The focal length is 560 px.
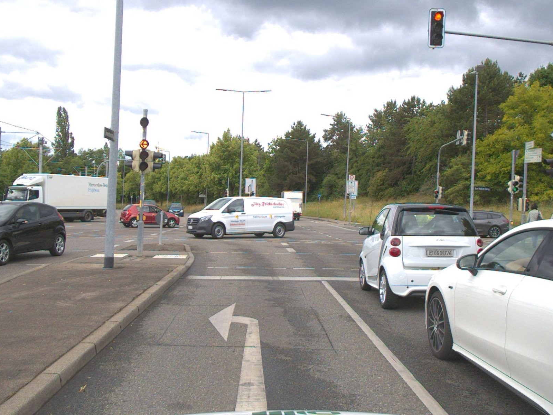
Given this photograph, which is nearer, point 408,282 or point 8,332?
point 8,332

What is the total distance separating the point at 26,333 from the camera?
5.78m

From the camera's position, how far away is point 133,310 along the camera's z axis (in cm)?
723

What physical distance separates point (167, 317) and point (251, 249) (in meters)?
11.4

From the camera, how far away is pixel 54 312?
6.98 m

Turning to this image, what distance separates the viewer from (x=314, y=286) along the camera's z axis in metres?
10.6

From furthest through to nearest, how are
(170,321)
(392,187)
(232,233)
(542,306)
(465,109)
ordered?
(392,187)
(465,109)
(232,233)
(170,321)
(542,306)

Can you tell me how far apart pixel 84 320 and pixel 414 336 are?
153 inches

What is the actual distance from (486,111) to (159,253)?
53816 millimetres

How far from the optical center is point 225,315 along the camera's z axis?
25.1 ft

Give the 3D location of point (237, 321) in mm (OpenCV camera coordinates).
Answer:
(-508, 1414, 7265)

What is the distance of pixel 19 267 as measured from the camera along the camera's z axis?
12.7 meters

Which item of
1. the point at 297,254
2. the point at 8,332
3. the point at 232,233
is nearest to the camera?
the point at 8,332

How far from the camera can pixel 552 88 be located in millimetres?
66936

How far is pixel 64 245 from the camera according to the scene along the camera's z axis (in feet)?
51.3

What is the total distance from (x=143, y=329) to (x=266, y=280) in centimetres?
465

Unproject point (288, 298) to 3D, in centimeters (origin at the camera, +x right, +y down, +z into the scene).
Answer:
(19, 142, 919)

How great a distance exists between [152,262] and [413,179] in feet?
221

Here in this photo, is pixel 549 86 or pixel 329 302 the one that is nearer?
pixel 329 302

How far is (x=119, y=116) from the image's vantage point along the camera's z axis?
11.6 m

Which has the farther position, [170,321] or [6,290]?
[6,290]

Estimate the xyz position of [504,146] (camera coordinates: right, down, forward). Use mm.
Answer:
(23090, -5901, 56999)

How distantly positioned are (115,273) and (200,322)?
4.06 m
